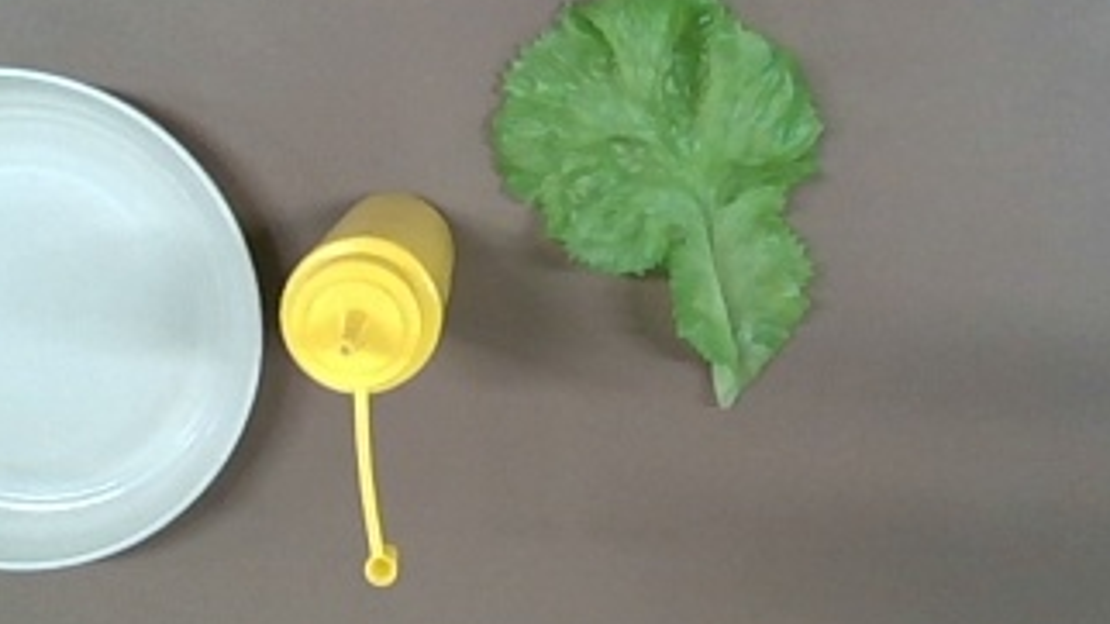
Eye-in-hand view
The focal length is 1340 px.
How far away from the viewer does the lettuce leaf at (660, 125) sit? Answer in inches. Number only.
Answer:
20.1
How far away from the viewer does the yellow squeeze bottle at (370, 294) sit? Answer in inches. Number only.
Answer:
15.0
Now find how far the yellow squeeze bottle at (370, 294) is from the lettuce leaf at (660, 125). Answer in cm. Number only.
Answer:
17.0
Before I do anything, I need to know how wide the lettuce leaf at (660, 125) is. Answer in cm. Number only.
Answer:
14.1
